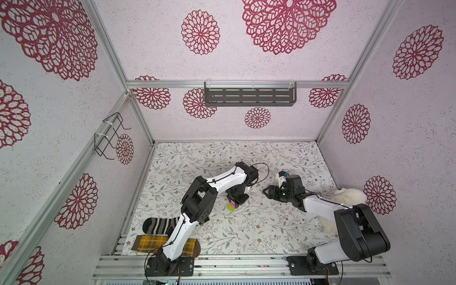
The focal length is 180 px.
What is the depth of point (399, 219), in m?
0.702
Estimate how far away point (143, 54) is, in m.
0.847
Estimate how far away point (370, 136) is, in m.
0.846
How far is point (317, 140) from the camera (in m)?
1.261
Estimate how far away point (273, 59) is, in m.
0.873
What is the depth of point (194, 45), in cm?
82.2
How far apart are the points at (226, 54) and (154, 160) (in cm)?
75.2
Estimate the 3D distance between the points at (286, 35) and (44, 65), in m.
0.904
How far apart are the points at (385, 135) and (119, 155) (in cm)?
126.0
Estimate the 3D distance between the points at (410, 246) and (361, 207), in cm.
41.3
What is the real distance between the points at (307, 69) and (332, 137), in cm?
48.2
